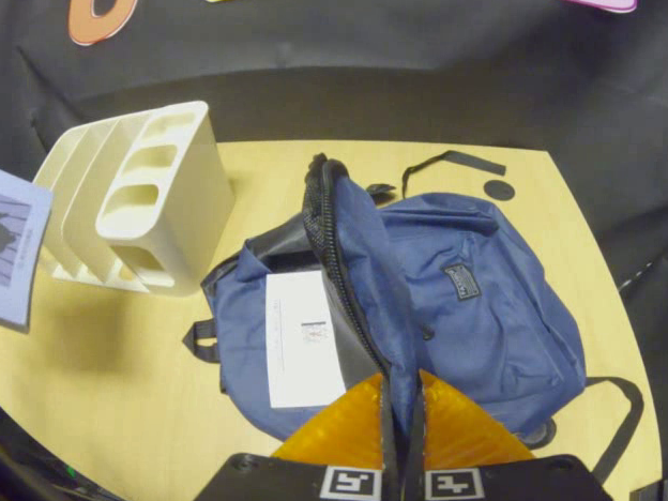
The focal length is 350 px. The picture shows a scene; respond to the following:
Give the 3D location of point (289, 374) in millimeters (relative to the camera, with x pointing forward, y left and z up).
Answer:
(338, 49, -141)

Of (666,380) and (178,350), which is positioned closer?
(178,350)

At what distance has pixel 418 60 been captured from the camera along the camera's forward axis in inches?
19.51

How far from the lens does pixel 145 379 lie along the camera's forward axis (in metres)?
0.392

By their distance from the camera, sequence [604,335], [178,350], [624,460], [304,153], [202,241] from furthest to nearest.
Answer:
[304,153]
[202,241]
[178,350]
[604,335]
[624,460]

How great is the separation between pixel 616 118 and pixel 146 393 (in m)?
0.920

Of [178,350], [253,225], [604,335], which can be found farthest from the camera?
[253,225]

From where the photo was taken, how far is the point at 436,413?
104 mm

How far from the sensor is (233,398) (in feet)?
1.124

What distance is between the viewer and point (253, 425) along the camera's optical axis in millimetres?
333

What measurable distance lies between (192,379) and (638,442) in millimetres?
545

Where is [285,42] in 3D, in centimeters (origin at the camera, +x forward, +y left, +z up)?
(51.5, 10.4, 40.8)

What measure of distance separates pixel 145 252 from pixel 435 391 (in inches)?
16.65

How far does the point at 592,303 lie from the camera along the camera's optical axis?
1.218ft

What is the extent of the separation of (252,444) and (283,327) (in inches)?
6.26

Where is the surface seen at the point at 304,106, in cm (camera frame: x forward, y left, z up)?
(62.3, 6.6, 31.0)

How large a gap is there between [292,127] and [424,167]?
28.2 cm

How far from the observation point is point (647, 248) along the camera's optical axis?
599mm

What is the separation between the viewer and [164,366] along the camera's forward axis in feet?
1.322

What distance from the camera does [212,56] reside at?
55.6 centimetres

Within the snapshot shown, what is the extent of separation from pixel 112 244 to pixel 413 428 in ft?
1.410

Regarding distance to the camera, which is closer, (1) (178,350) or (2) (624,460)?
(2) (624,460)
